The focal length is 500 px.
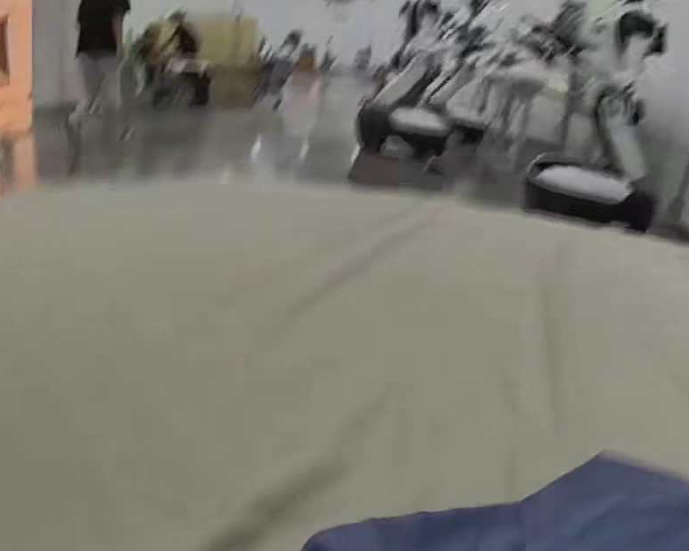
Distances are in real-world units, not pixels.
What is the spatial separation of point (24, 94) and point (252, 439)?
800.0 centimetres

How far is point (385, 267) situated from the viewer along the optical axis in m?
0.60

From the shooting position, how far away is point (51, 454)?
0.28 meters

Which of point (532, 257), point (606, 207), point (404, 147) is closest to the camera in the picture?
point (532, 257)

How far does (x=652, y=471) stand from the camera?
28.7cm

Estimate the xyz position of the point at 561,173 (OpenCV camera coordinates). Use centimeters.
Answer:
(113.4, -58.7, 250.8)

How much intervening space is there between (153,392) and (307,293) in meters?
0.21

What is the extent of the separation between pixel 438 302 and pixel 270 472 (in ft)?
0.97

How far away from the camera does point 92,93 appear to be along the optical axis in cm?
617.8

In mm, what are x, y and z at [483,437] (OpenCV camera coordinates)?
(98, 113, 329)

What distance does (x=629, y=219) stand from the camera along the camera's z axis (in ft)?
7.88

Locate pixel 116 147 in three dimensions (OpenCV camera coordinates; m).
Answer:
(-2.083, -1.243, 4.319)

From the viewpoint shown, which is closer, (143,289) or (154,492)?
(154,492)

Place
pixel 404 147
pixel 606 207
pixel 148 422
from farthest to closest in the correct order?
1. pixel 404 147
2. pixel 606 207
3. pixel 148 422

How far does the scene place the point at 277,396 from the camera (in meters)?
0.36

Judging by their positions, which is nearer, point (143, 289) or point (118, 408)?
point (118, 408)

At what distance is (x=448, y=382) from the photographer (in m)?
0.39

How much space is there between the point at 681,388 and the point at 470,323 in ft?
0.74

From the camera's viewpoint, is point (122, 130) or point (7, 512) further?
point (122, 130)

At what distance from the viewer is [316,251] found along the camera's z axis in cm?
63.8

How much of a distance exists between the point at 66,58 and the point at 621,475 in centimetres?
772.4

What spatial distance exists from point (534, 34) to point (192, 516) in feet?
9.24

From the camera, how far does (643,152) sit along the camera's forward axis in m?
3.66
